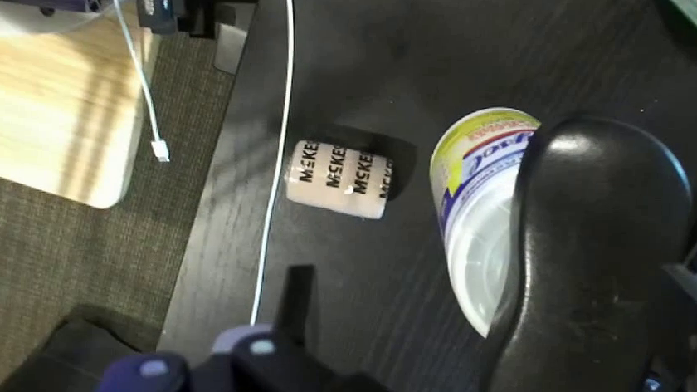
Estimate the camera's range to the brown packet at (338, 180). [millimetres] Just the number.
470
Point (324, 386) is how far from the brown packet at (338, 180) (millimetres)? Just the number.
376
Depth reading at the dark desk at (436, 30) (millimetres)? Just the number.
482
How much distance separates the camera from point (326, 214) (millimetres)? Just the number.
532
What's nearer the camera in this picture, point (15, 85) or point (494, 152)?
point (494, 152)
